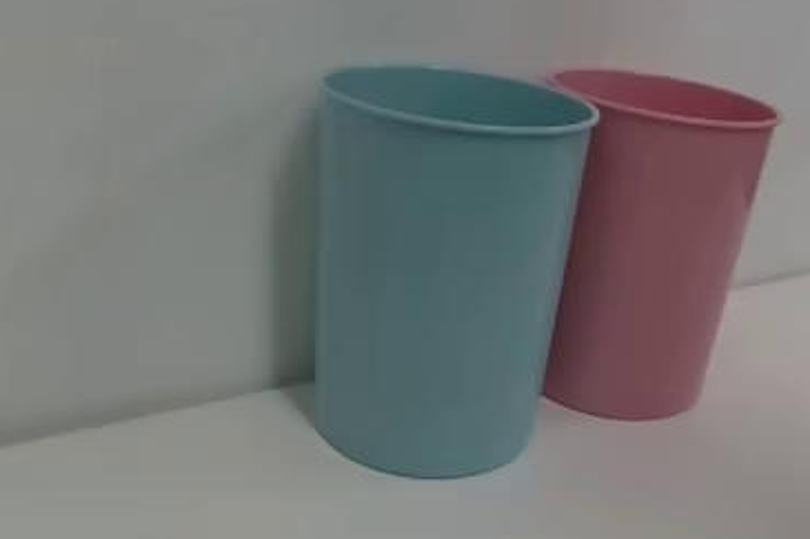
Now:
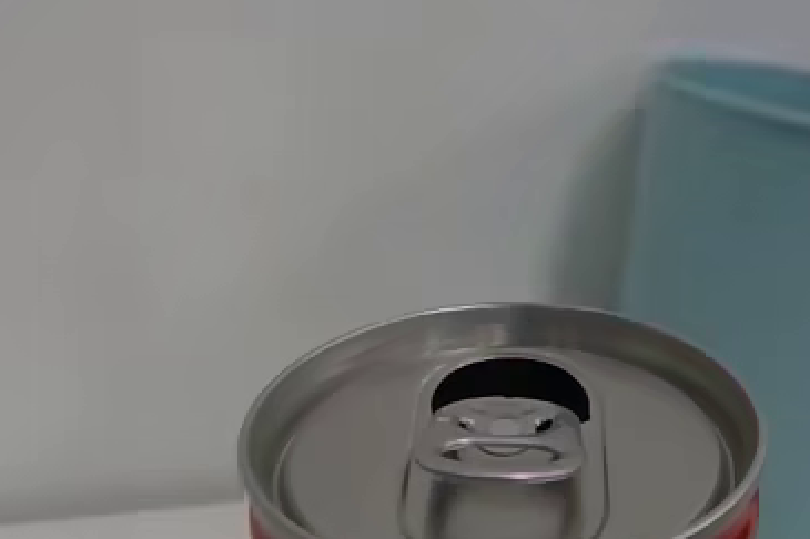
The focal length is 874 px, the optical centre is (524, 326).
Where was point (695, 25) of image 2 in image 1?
[348, 44]
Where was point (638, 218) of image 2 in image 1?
[318, 190]
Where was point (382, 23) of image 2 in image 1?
[103, 58]
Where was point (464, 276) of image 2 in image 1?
[194, 243]
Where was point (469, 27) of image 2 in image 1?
[173, 57]
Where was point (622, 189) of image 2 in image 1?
[309, 167]
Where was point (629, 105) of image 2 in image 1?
[305, 105]
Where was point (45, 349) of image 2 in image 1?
out of view
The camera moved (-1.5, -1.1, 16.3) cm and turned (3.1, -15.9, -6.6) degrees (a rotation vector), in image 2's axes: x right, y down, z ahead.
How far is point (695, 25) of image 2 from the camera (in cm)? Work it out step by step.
Match in image 1: (348, 44)
Lens distortion: small
With the camera's turn undone = (348, 44) rotated by (-3.1, 15.9, 6.6) degrees = (623, 95)
Parallax in x = 623 - 695 = -72 px
Pixels from centre = 623 - 524 = 99 px
Depth = (focal length * move right - pixels from centre * move ahead) / parallax = (874 * (-1.5) - 99 * 16.3) / (-72) = (-1311 - 1613.7) / (-72) = -2924.7 / (-72) = 40.6 cm
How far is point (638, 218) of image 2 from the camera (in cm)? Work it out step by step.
Match in image 1: (318, 190)
Lens distortion: small
With the camera's turn undone = (318, 190) rotated by (-3.1, 15.9, 6.6) degrees = (578, 233)
Parallax in x = 578 - 638 = -60 px
Pixels from centre = 578 - 524 = 54 px
Depth = (focal length * move right - pixels from centre * move ahead) / parallax = (874 * (-1.5) - 54 * 16.3) / (-60) = (-1311 - 880.2) / (-60) = -2191.2 / (-60) = 36.5 cm
